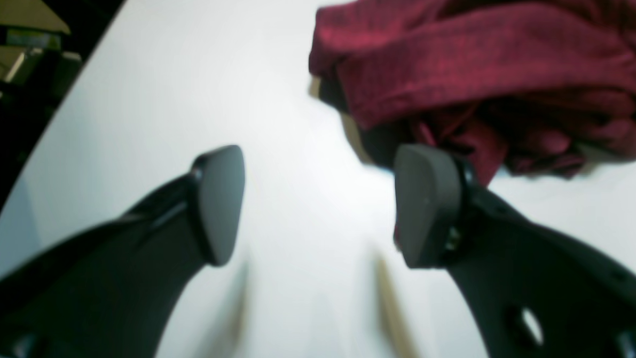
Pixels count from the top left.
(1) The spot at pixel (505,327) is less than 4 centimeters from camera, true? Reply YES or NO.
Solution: NO
